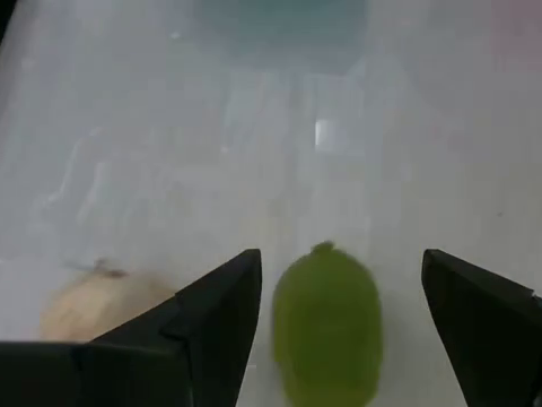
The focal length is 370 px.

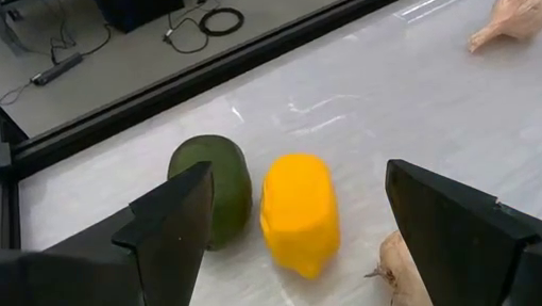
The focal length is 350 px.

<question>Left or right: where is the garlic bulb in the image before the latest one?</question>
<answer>Left</answer>
